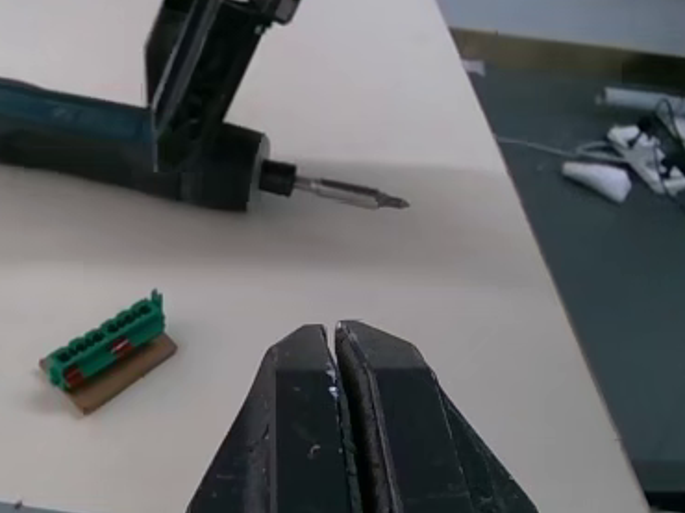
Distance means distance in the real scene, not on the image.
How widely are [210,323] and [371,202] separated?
0.101 metres

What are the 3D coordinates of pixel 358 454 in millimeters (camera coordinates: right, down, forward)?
(1, 19, 70)

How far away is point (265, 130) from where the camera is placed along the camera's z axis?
36.4 centimetres

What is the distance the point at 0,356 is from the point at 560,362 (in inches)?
8.11

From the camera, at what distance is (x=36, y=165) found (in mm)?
310

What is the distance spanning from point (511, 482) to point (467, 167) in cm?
31.2

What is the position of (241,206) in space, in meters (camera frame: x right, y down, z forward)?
(-0.043, -0.021, 0.308)

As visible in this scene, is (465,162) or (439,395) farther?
(465,162)

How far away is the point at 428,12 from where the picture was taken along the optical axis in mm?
500

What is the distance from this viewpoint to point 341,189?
32.9cm

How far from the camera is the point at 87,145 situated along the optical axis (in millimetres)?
296

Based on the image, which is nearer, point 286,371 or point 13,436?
point 286,371

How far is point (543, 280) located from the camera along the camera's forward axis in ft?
1.045

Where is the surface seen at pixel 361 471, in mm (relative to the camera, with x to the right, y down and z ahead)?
(2, 20, 68)

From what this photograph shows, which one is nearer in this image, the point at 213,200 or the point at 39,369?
the point at 39,369

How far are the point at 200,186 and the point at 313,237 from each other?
5.2 cm

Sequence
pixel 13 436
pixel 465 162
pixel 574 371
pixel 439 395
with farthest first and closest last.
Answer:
1. pixel 465 162
2. pixel 574 371
3. pixel 13 436
4. pixel 439 395

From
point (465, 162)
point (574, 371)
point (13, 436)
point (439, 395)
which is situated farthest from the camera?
point (465, 162)

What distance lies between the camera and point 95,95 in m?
0.369

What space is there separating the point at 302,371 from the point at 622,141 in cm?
161.2

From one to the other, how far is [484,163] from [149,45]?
0.179 metres

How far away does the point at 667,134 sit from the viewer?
5.270 feet

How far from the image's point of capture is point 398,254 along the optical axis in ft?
1.027
